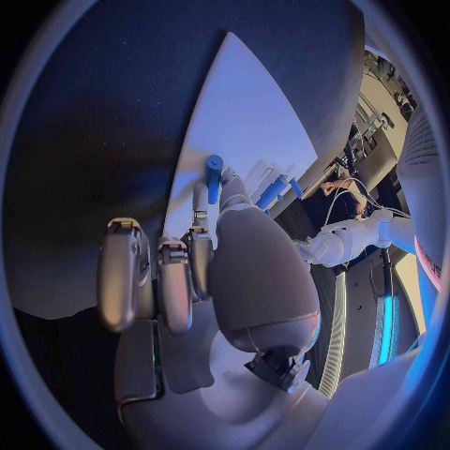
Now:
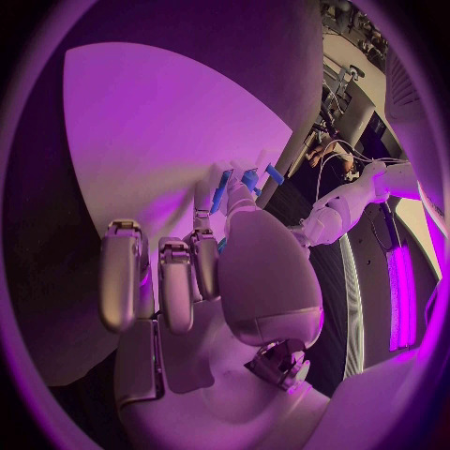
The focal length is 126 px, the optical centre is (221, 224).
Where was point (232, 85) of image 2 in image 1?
[291, 109]
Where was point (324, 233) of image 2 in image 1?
[326, 255]
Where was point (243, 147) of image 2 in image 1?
[282, 155]
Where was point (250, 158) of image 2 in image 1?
[282, 165]
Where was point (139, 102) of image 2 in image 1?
[246, 93]
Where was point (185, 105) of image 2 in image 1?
[265, 110]
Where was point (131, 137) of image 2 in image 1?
[232, 112]
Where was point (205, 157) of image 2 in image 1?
[260, 150]
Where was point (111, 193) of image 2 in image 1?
[202, 140]
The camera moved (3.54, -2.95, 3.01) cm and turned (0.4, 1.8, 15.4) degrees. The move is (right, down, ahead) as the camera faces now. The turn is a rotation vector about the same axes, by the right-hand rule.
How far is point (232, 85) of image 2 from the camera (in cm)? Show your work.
Same point in image 1: (291, 109)
Lens distortion: too large to triangulate
Estimated depth ~ 7.5 cm
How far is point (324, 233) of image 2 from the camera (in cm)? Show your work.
Same point in image 1: (326, 255)
Lens distortion: too large to triangulate
Estimated depth ~ 27.3 cm
